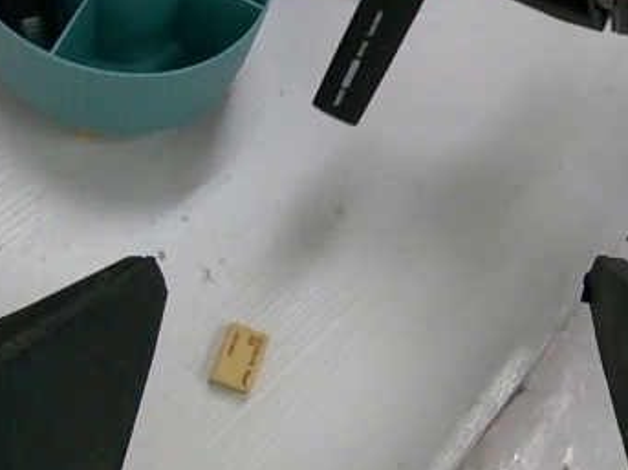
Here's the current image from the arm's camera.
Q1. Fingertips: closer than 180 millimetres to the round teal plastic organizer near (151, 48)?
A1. No

